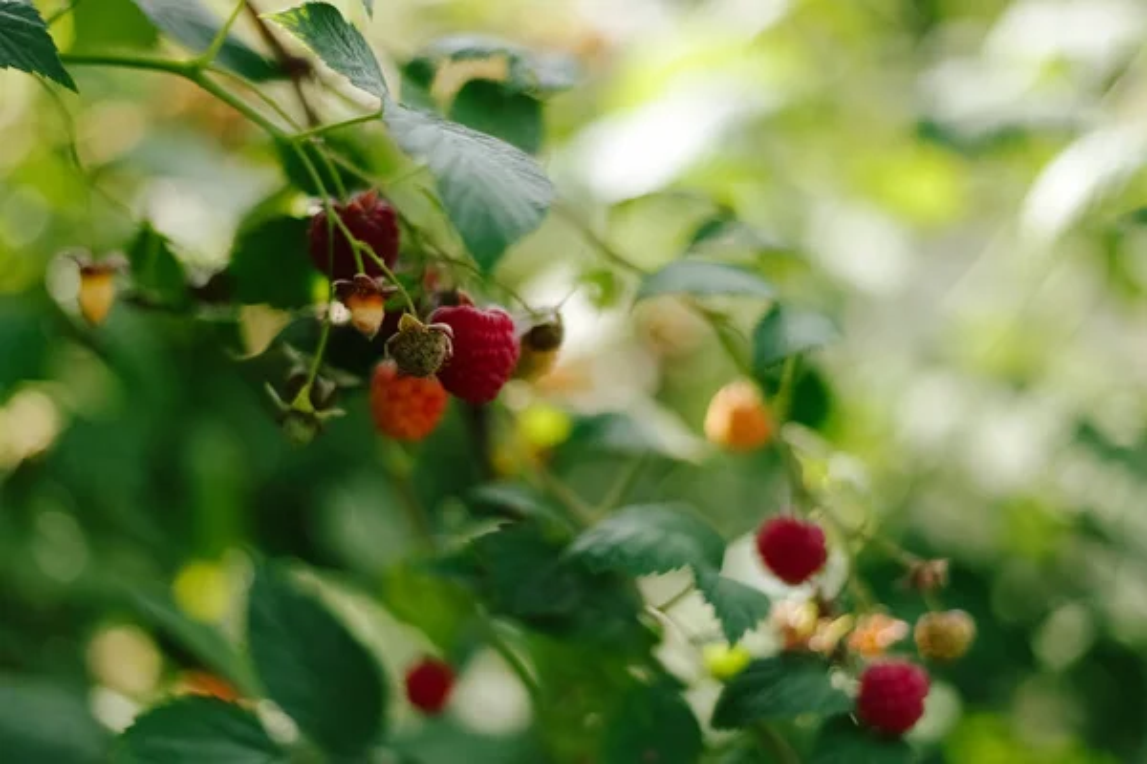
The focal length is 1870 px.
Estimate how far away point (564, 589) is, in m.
0.42
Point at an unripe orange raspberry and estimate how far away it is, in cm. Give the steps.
Position in the image: (406, 403)
Opposite edges: (371, 377), (436, 426)
Size in pixels = sqrt((436 - 371)^2 + (426 - 377)^2) = 81 px
True size: about 1.8 cm
Distance = focal length * true size / size in pixels = 1870 * 1.8 / 81 = 41.6 cm
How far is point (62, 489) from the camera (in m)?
0.62
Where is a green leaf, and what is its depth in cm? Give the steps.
Position in the image: (314, 665)
Opposite edges: (255, 575), (367, 745)
Size in pixels = sqrt((367 - 255)^2 + (745 - 575)^2) = 204 px
True size: about 5.2 cm
Distance = focal length * true size / size in pixels = 1870 * 5.2 / 204 = 47.7 cm
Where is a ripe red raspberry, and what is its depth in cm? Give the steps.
Position in the image: (478, 352)
Opposite edges: (476, 308), (478, 402)
Size in pixels = sqrt((478 - 476)^2 + (402 - 308)^2) = 94 px
True size: about 1.8 cm
Distance = focal length * true size / size in pixels = 1870 * 1.8 / 94 = 35.8 cm
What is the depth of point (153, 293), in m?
0.43
